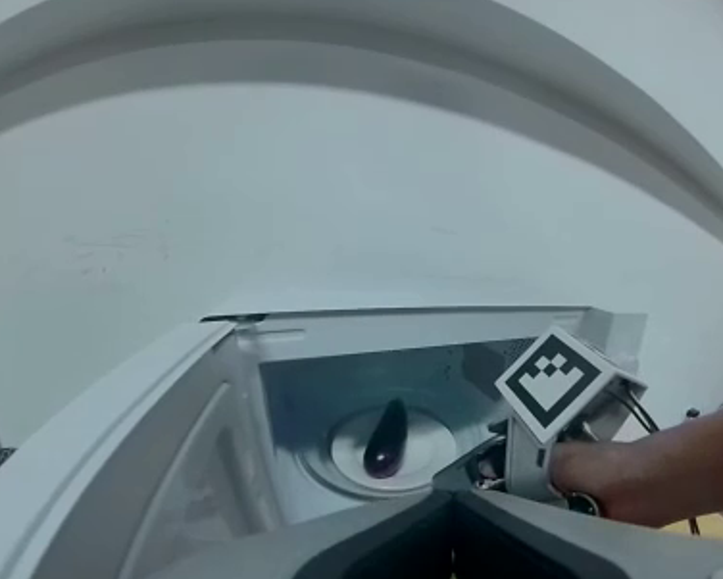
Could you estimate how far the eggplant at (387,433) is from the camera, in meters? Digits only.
0.32
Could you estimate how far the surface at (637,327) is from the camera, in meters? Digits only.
0.24
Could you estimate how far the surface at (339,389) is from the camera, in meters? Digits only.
0.46
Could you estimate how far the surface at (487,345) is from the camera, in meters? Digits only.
0.37
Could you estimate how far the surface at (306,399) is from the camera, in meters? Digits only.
0.45
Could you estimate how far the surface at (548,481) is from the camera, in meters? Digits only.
0.12
